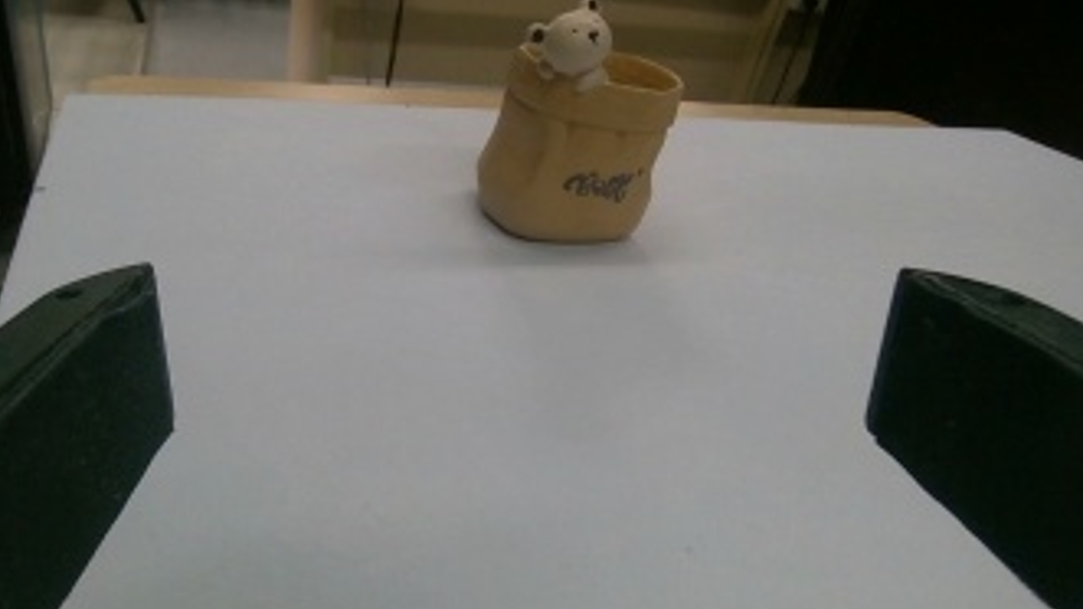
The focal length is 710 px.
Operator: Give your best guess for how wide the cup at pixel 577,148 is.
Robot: 2.9 in.
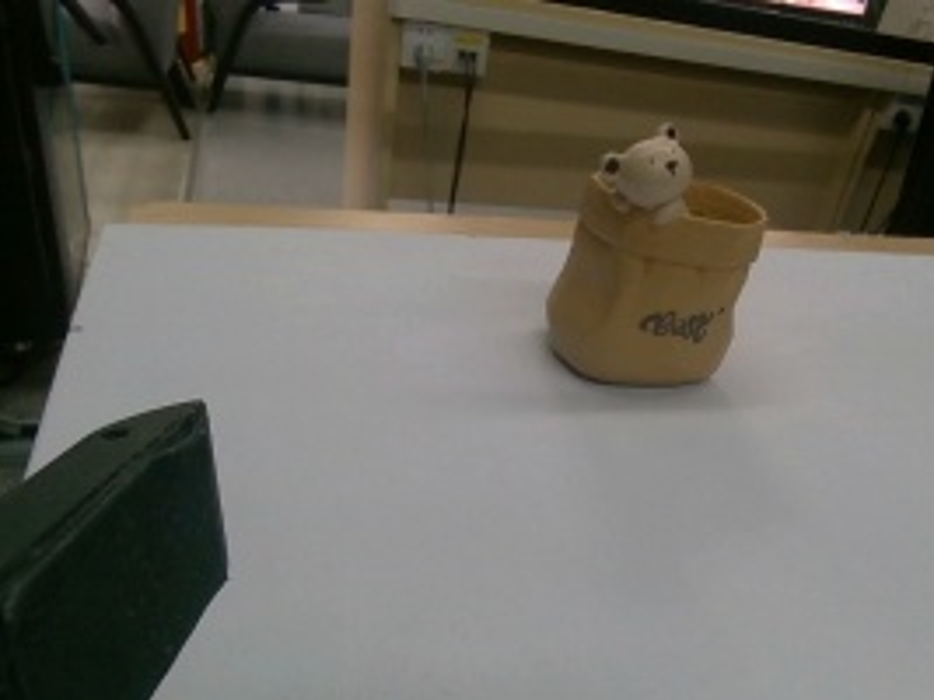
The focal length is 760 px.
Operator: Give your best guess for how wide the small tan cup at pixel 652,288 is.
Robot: 3.0 in.
